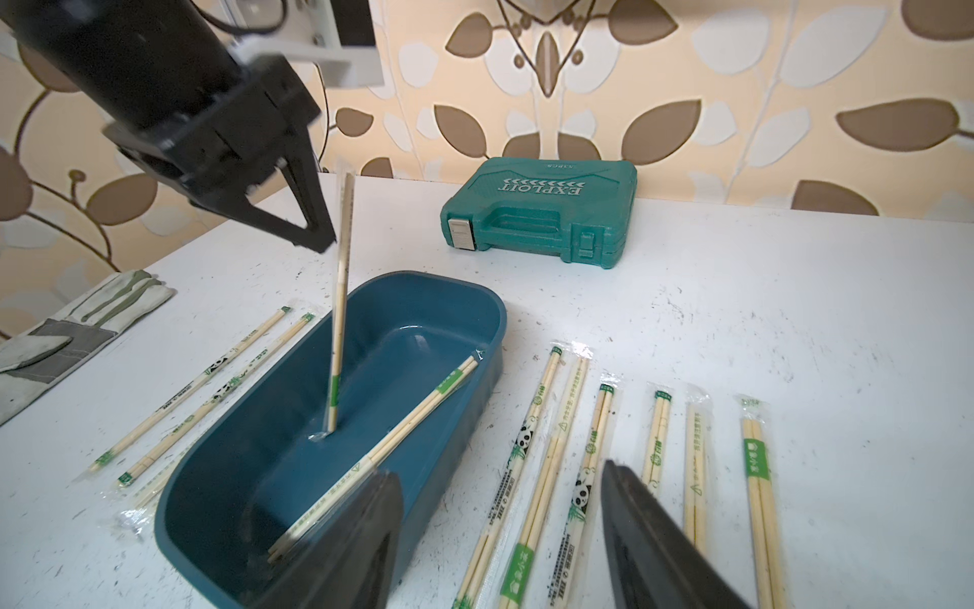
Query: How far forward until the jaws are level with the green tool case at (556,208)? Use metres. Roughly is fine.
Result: About 0.37 m.
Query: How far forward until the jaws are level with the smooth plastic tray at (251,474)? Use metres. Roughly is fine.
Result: About 0.12 m.
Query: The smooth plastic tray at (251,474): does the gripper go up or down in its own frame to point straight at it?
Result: Go down.
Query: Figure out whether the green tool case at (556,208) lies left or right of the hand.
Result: For the green tool case at (556,208), it's right.
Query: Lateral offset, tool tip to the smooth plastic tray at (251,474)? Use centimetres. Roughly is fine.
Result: 20 cm to the left, approximately.
